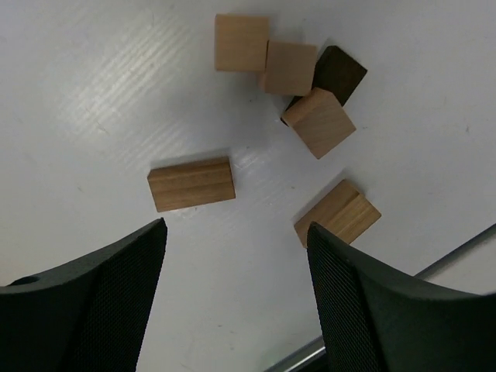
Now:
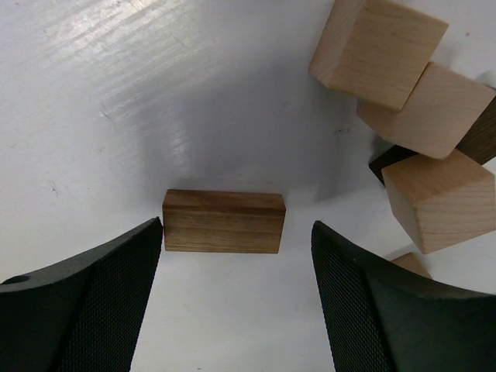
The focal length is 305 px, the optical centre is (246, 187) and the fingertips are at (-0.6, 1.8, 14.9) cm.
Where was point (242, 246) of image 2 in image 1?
[209, 196]
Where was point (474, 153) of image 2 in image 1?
[338, 89]
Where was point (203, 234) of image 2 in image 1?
[179, 193]
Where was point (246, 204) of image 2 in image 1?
[201, 164]
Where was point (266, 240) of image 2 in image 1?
[224, 188]
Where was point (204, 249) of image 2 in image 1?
[184, 205]
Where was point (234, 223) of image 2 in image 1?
[198, 179]
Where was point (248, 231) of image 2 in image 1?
[209, 184]
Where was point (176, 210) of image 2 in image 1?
[156, 177]
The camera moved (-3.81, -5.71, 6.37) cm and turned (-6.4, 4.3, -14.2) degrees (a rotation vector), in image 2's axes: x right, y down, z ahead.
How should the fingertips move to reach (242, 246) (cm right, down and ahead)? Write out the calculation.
In image 1: (209, 196)
Lens distortion: small
Without the rotation = (209, 196) rotated by (6.4, -4.3, 14.2) degrees = (189, 150)
Shift in y = 150 − 246 = -96 px
Pixels from centre = 150 − 187 = -37 px
Depth = (focal length × move down − pixels from centre × move ahead) / shift = (305 × (-5.71) − (-37) × 6.37) / (-96) = (-1741.55 − (-235.69)) / (-96) = -1505.86 / (-96) = 15.7 cm
Right of the camera = (x − centre x) × depth / focal length = (242 − 246) × 15.7 / 305 = -0.2 cm
Down from the camera = (y − centre y) × depth / focal length = (246 − 187) × 15.7 / 305 = 3.0 cm
Offset = (right, down, depth) − fingertips = (-0.2, 3.0, 15.7) − (-0.6, 1.8, 14.9) = (0.4, 1.2, 0.8) cm
Would closing now pinch that exact spot? maybe
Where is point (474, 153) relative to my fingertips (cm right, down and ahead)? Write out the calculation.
In image 1: (338, 89)
Lens distortion: small
Without the rotation = (338, 89) rotated by (6.4, -4.3, 14.2) degrees = (342, 77)
Shift in x = 342 − 474 = -132 px
Pixels from centre = 342 − 246 = 96 px
Depth = (focal length × move right − pixels from centre × move ahead) / shift = (305 × (-3.81) − 96 × 6.37) / (-132) = (-1162.05 − 611.52) / (-132) = -1773.57 / (-132) = 13.4 cm
Right of the camera ≈ 10.2 cm
Down from the camera ≈ -1.6 cm
Offset = (right, down, depth) − fingertips = (10.2, -1.6, 13.4) − (-0.6, 1.8, 14.9) = (10.8, -3.4, -1.5) cm
Would closing now pinch that exact spot? no
